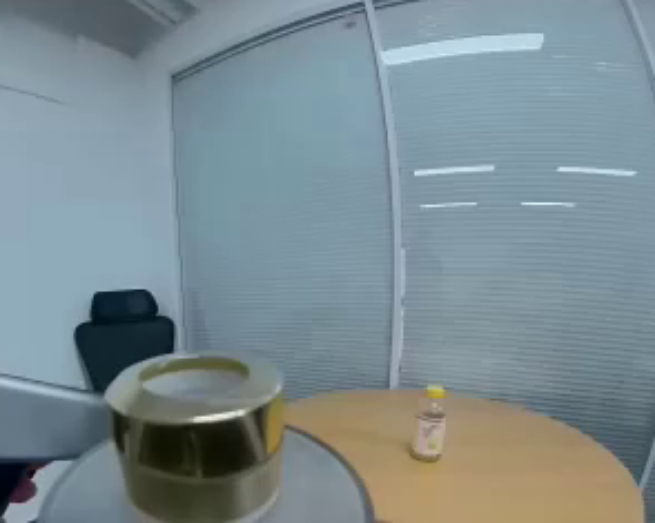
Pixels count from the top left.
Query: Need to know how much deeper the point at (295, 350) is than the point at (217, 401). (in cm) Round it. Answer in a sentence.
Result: How much farther the point at (295, 350) is than the point at (217, 401) from the camera: 145 centimeters.
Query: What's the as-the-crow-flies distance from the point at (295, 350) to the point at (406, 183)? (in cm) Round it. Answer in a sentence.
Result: The actual distance between the point at (295, 350) and the point at (406, 183) is close to 84 centimeters.
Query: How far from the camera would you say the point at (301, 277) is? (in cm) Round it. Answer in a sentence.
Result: The z-distance from the camera to the point at (301, 277) is 151 centimeters.
